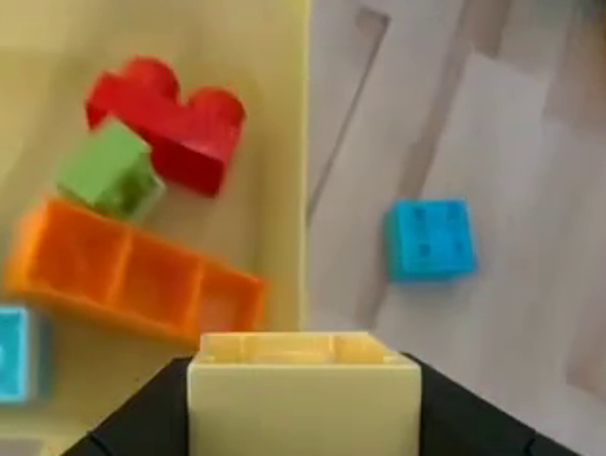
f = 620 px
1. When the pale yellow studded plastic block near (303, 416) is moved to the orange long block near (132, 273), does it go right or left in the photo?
left
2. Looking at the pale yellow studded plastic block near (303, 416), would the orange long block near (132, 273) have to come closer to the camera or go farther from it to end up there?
closer
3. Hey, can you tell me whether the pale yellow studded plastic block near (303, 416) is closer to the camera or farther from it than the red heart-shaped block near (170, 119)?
closer
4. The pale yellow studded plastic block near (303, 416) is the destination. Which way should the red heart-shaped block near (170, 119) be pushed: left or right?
right
